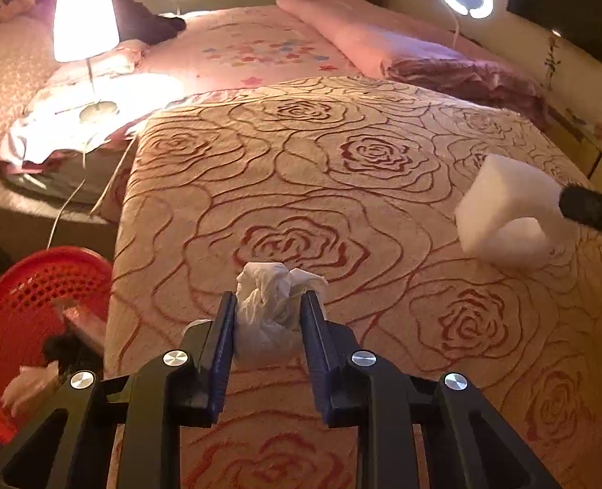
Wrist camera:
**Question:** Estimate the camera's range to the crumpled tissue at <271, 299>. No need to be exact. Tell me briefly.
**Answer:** That's 113 millimetres.

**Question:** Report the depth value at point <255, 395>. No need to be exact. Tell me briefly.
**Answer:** 132 millimetres or so.

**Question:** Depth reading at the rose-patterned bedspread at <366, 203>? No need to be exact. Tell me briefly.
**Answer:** Roughly 222 millimetres from the viewpoint.

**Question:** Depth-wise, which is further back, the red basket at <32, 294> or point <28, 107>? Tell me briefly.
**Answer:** The farther one is point <28, 107>.

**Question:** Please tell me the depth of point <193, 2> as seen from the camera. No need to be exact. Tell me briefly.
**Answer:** The depth is 2413 millimetres.

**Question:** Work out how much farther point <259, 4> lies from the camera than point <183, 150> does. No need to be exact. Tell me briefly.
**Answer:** 2387 millimetres farther.

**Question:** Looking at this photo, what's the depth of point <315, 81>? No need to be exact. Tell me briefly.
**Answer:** 409 millimetres or so.

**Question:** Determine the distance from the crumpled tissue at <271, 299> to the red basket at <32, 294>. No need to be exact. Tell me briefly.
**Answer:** 308 millimetres

